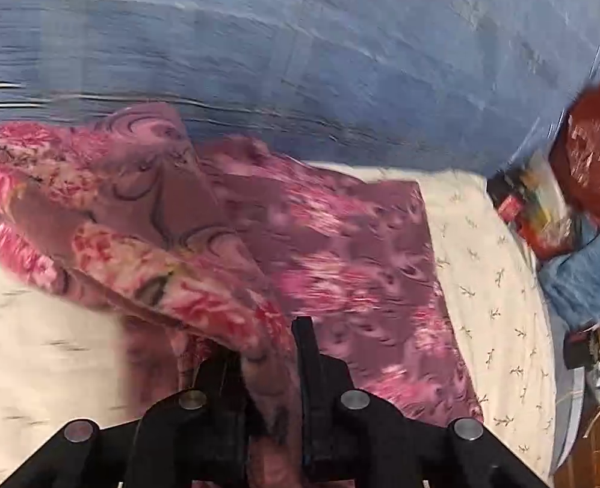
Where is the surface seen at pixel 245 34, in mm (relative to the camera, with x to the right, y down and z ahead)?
(-32, -128, 200)

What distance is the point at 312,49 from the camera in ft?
0.74

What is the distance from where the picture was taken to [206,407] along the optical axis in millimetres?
76

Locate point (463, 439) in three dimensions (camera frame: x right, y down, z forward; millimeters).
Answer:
(36, 42, 66)

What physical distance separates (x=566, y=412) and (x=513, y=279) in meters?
0.26

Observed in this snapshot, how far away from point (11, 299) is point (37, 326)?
0.03 metres

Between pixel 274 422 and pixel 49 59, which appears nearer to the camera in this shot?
pixel 274 422

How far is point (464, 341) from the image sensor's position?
33.9 centimetres

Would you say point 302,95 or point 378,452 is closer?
point 378,452

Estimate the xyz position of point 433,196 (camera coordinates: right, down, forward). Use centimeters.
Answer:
(14.8, -5.2, 39.1)

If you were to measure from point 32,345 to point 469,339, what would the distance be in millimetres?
375

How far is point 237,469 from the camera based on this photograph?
0.07m

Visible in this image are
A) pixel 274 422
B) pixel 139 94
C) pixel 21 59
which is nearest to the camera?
pixel 274 422

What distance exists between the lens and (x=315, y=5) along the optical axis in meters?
0.20

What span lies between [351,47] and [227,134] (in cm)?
11.1

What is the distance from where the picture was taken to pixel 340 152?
32.0 cm

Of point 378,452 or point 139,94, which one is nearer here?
point 378,452

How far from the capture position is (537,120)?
0.40 m

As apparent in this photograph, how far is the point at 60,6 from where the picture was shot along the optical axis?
0.14 metres

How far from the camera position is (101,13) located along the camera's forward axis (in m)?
0.15

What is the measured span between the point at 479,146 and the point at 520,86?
9.3cm

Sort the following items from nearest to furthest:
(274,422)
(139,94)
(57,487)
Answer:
(57,487)
(274,422)
(139,94)

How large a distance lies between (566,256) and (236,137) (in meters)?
0.48
